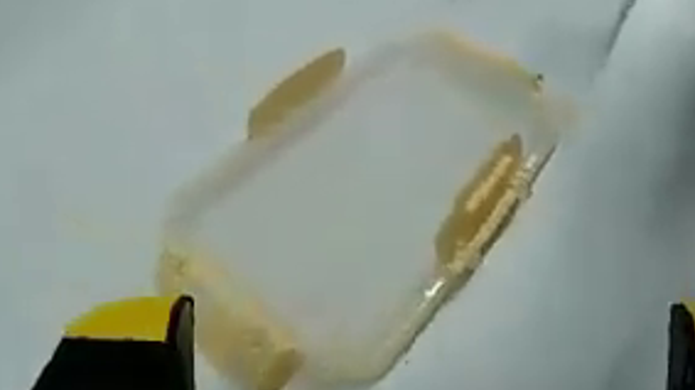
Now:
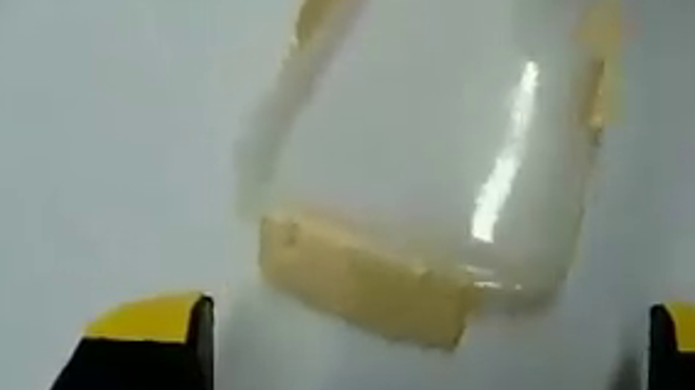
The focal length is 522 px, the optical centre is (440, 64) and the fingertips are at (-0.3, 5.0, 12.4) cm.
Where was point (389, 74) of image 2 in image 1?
[316, 180]
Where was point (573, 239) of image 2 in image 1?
[409, 343]
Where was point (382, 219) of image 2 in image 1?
[263, 282]
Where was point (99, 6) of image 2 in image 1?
[135, 55]
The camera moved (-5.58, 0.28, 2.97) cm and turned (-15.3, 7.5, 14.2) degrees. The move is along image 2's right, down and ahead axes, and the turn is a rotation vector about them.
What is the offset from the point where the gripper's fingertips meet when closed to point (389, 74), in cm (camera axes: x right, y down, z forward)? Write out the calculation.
Same point in image 1: (316, 180)
Lens distortion: small
Without the rotation = (316, 180) rotated by (15.3, -7.5, -14.2) degrees = (262, 77)
Parallax in x = 262 - 389 = -127 px
Pixels from centre = 262 - 440 = -178 px
Depth = (focal length × move right - pixels from centre × move ahead) / parallax = (522 × (-5.58) - (-178) × 2.97) / (-127) = (-2912.76 - (-528.66)) / (-127) = -2384.1 / (-127) = 18.8 cm
Right of the camera = (x - centre x) × depth / focal length = (389 - 440) × 18.8 / 522 = -1.8 cm
Down from the camera = (y - centre y) × depth / focal length = (74 - 64) × 18.8 / 522 = 0.4 cm
From the fingertips = (right, down, depth) - fingertips = (-1.8, 0.4, 18.8) - (-0.3, 5.0, 12.4) = (-1.5, -4.6, 6.4) cm
Between the fingers? no
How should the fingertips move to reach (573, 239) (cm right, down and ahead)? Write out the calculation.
Same point in image 1: (409, 343)
Lens distortion: large, but it has little effect on this depth
Without the rotation = (409, 343) rotated by (15.3, -7.5, -14.2) degrees = (394, 193)
Parallax in x = 394 - 573 = -179 px
Pixels from centre = 394 - 440 = -46 px
Depth = (focal length × move right - pixels from centre × move ahead) / parallax = (522 × (-5.58) - (-46) × 2.97) / (-179) = (-2912.76 - (-136.62)) / (-179) = -2776.14 / (-179) = 15.5 cm
Right of the camera ≈ 4.2 cm
Down from the camera ≈ 5.5 cm
From the fingertips = (right, down, depth) - fingertips = (4.2, 5.5, 15.5) - (-0.3, 5.0, 12.4) = (4.5, 0.5, 3.1) cm
Between the fingers? no
